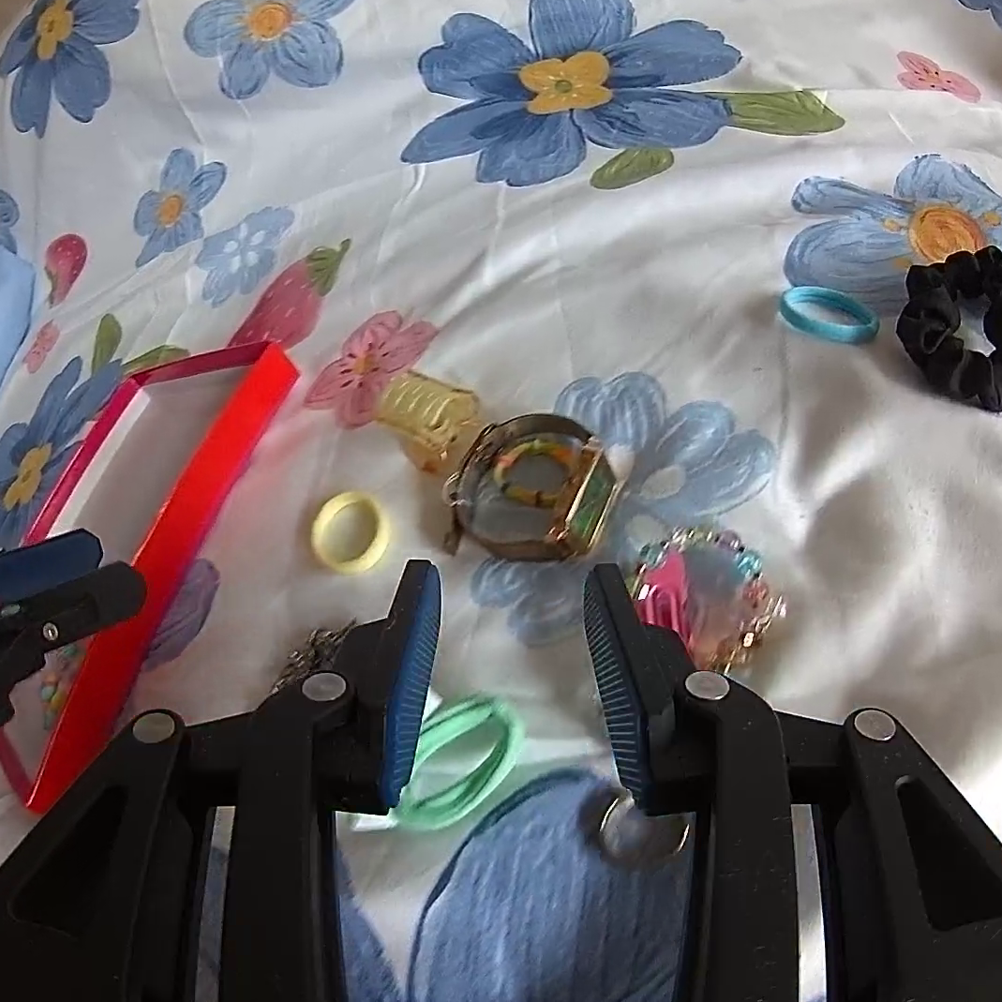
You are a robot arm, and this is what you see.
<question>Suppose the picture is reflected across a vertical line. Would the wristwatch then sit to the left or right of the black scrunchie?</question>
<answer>right</answer>
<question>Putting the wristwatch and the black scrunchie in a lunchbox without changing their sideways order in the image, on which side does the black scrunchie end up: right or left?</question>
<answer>right</answer>
